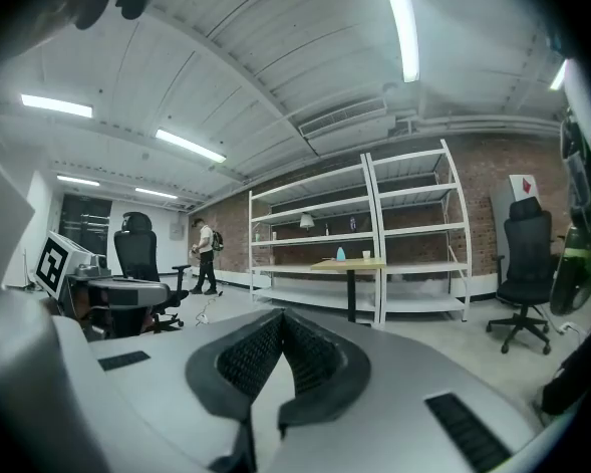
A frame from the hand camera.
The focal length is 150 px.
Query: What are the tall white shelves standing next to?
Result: A brick wall
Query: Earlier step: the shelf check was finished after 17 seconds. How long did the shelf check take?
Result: The shelf check took 17 seconds.
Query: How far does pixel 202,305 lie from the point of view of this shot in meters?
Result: Somewhere near 2.07 meters.
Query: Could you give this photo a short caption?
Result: Robot gripper in a brick-walled workspace
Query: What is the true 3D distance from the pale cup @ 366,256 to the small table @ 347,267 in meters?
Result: Just about 0.35 meters.
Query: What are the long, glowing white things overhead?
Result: Ceiling lights
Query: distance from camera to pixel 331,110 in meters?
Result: Close to 1.87 meters.
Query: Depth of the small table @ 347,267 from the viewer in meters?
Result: I'd say 1.13 meters.
